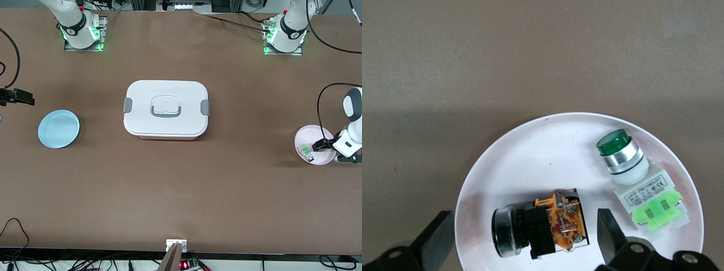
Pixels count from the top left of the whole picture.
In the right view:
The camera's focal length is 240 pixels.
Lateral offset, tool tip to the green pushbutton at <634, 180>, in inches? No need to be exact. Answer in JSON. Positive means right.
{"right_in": 3}
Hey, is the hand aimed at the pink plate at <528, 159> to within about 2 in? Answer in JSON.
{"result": true}
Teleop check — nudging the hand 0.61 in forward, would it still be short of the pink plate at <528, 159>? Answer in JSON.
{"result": true}
